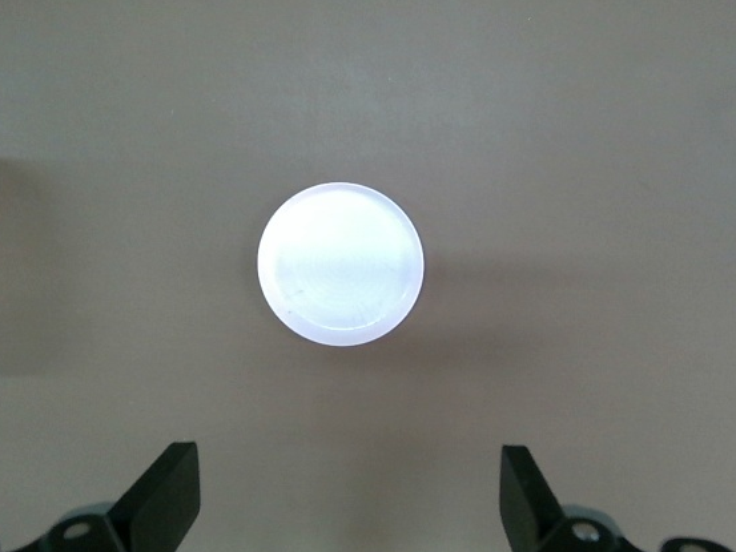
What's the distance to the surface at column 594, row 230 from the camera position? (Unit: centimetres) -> The camera is 57.1 cm from the surface at column 594, row 230.
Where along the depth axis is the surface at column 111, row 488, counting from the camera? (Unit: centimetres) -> About 66.4 cm.
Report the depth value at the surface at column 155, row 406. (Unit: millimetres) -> The surface at column 155, row 406 sits about 639 mm away.
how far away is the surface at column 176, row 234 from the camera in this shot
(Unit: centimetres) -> Roughly 59.7 cm.
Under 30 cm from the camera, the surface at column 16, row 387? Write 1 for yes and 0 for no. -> 0
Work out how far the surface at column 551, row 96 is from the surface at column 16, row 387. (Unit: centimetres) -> Looks like 71.7 cm.
